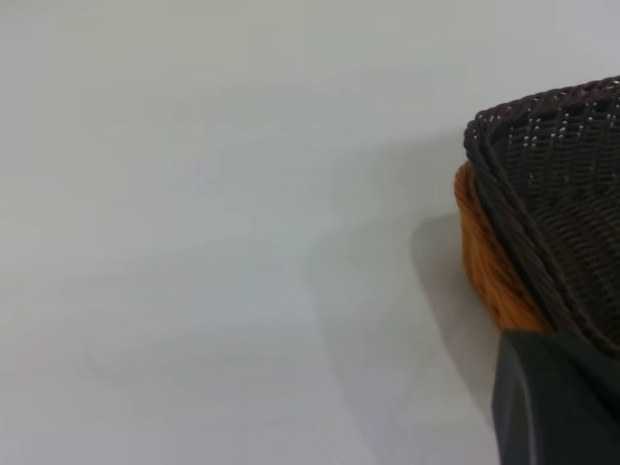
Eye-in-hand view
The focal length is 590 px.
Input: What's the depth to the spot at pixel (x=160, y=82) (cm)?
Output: About 56.3 centimeters.
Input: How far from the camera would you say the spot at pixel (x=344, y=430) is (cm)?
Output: That's 39.8 centimeters.
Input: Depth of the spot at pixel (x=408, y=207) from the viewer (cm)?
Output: Estimated at 50.4 centimeters.
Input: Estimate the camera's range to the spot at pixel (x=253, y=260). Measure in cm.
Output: The depth is 47.2 centimeters.
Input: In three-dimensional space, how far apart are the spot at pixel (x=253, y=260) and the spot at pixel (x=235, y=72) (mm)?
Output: My estimate is 199 millimeters.
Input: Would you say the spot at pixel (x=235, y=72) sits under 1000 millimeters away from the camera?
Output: yes
